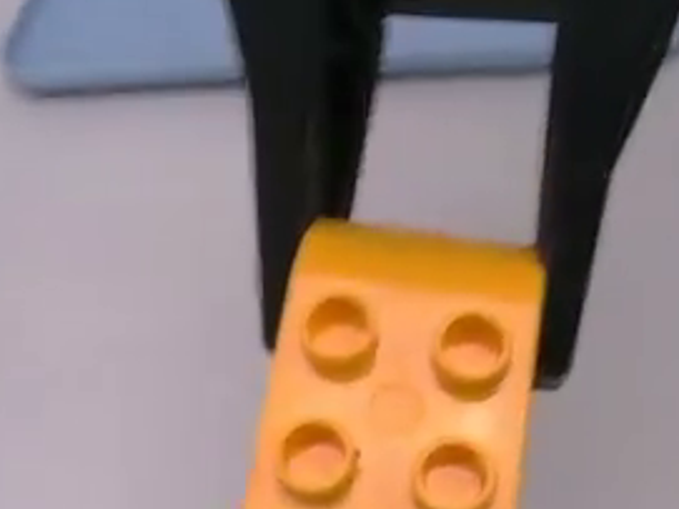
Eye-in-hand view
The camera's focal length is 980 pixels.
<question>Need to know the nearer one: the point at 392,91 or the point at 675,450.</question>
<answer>the point at 675,450</answer>
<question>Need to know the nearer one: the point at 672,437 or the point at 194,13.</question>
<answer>the point at 672,437</answer>
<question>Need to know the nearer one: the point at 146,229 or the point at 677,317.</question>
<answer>the point at 677,317</answer>
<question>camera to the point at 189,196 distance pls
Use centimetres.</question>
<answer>48.3 centimetres</answer>
